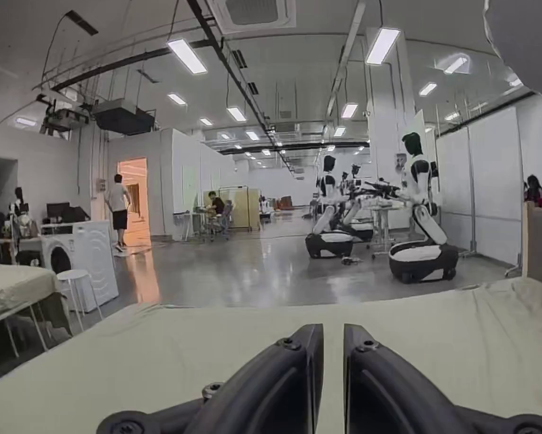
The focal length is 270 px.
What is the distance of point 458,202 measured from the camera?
325.2 centimetres

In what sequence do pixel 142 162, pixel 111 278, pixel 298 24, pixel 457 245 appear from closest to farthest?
pixel 111 278 → pixel 457 245 → pixel 298 24 → pixel 142 162

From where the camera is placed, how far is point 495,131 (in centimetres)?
218.9

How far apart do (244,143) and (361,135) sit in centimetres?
380.7

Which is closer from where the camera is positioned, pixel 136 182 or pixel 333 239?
pixel 333 239

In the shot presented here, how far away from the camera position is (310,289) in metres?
2.72

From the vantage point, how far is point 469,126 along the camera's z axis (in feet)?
8.96

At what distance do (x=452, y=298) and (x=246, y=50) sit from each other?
7.87 metres

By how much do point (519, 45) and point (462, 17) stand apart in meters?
5.92

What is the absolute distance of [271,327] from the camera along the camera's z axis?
3.015 feet

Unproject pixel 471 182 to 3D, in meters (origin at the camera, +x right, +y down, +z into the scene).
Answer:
(2.611, -0.457, 2.851)

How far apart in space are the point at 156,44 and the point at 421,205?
6653 millimetres

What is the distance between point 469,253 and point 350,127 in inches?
249.74

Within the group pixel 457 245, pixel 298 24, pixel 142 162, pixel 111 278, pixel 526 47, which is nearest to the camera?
pixel 526 47

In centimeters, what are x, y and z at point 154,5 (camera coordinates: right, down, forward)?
(-263.1, -411.2, 407.6)

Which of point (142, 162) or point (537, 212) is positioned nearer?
point (537, 212)

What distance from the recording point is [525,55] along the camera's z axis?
2.442 feet

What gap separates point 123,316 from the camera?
107.1 centimetres

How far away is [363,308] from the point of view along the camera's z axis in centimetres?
98.9

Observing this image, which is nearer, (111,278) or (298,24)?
(111,278)

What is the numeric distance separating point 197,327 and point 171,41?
419.2 cm

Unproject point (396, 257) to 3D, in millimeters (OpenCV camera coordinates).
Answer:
(1246, 423, 2487)

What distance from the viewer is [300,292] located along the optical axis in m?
2.67
